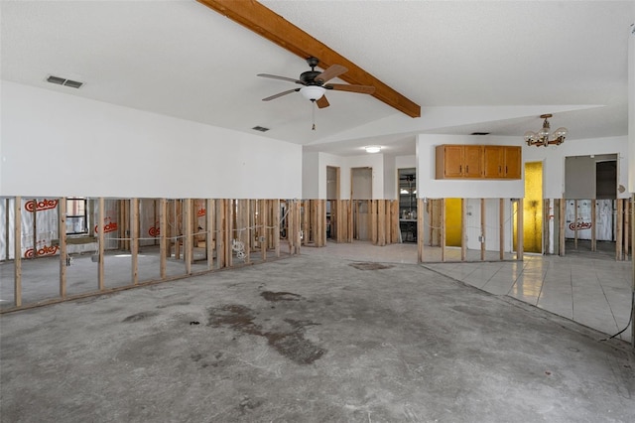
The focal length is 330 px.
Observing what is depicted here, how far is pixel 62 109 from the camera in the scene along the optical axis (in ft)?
15.1

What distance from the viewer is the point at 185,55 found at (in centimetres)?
410

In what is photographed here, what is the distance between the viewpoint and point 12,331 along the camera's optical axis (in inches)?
138

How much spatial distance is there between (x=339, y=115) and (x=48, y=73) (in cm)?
481

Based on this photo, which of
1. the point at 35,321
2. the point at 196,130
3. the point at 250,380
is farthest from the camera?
the point at 196,130

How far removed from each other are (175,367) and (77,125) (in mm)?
4003

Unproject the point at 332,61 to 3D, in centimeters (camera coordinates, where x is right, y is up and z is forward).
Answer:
(20, 195, 428)

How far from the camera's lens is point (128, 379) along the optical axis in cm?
253

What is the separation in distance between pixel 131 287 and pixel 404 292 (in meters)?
4.28

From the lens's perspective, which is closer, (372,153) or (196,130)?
(196,130)

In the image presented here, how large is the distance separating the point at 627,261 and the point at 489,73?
625 cm

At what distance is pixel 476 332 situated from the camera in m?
3.43

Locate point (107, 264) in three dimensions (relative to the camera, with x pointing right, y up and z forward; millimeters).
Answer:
(-4508, -1140, 7078)

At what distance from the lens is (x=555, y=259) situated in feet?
25.4

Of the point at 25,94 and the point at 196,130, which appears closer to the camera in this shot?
the point at 25,94

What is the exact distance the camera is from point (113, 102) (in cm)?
508

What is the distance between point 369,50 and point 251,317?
3.61 meters

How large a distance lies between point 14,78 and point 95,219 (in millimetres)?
5979

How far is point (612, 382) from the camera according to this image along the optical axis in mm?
2471

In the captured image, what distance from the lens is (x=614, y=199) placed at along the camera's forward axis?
10.7m

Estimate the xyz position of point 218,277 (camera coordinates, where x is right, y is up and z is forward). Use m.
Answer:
(-1.80, -1.20, 5.99)

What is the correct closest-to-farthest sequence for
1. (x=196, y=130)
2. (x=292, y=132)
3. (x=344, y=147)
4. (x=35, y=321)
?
(x=35, y=321), (x=196, y=130), (x=292, y=132), (x=344, y=147)

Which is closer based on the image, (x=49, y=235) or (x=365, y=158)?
(x=49, y=235)
